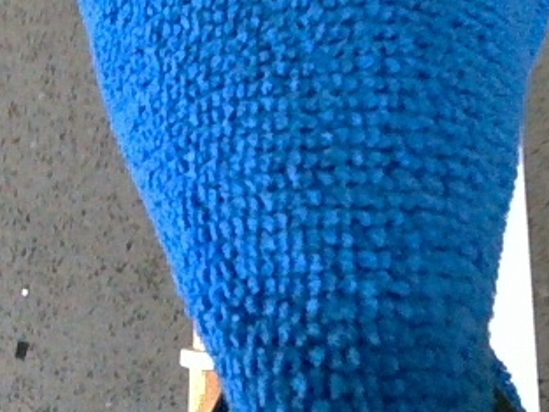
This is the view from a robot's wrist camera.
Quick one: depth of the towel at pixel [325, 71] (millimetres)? The camera is 70 millimetres from the towel at pixel [325, 71].
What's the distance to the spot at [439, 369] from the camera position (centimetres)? 6.4 centimetres.
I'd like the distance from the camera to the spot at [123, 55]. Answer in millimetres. About 83 millimetres.
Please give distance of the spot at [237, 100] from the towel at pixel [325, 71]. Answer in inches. It's about 0.4 inches.
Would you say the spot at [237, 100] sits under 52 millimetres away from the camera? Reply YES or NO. NO
